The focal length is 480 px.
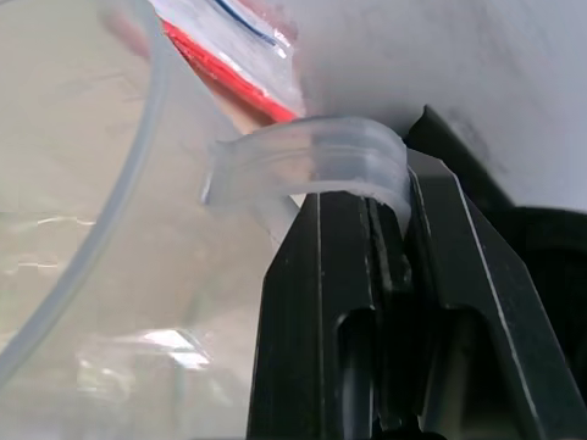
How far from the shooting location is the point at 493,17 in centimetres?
64.1

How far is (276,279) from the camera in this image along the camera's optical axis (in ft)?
0.209

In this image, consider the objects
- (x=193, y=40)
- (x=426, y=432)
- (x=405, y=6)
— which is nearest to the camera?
(x=426, y=432)

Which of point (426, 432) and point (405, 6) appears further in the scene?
point (405, 6)

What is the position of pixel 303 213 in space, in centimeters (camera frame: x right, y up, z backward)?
(0.1, 0.1, -6.8)

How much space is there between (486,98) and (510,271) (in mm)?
773

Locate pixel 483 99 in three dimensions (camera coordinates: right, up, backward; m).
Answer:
(0.312, 0.198, -0.752)

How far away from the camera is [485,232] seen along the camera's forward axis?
65 mm

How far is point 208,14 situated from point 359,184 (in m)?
0.485

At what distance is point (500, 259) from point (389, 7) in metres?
0.632

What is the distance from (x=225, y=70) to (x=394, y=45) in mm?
298

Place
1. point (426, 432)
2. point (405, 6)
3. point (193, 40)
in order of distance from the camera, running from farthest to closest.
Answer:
point (405, 6) → point (193, 40) → point (426, 432)

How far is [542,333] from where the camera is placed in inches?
2.36

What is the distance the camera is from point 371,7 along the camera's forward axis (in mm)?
612

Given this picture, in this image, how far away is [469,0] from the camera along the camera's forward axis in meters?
0.617

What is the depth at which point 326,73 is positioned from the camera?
682 mm

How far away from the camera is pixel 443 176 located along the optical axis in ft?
0.244

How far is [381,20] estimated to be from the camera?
62.8 cm

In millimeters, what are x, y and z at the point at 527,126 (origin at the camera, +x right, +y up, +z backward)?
(411, 164, -798)

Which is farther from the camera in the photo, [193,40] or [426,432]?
[193,40]

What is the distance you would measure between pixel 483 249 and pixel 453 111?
76.5 centimetres

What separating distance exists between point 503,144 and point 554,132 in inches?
3.69
